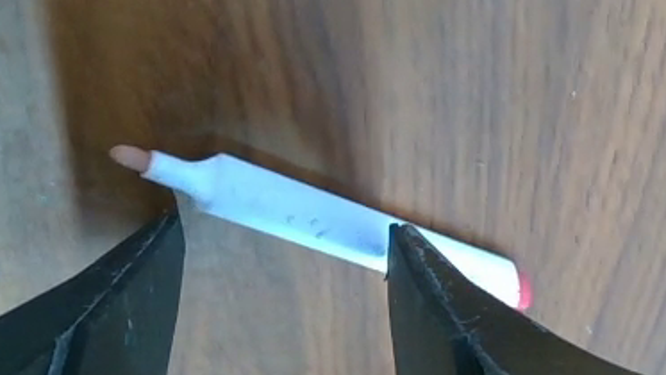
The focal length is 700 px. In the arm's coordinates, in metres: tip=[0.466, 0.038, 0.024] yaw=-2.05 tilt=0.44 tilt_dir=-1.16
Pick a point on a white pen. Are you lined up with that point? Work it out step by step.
White pen: pixel (234, 191)
Where the gripper would land: (275, 226)
Offset right in the image ≈ -0.009 m
Offset up in the image ≈ 0.011 m
Image right, in the arm's axes = (cos(yaw), sin(yaw)) = (cos(-2.05), sin(-2.05)) = (-0.461, -0.887)
Image up, in the arm's axes = (-sin(yaw), cos(yaw)) = (0.887, -0.461)
Move = offset right · image right + offset up · image up = -0.009 · (-0.461, -0.887) + 0.011 · (0.887, -0.461) = (0.014, 0.003) m
Goal = tip + move = (0.466, 0.038) + (0.014, 0.003) = (0.480, 0.041) m
Length of the move = √(0.014² + 0.003²) = 0.014 m
Lined up (within 0.02 m)? 0.014 < 0.02, so yes
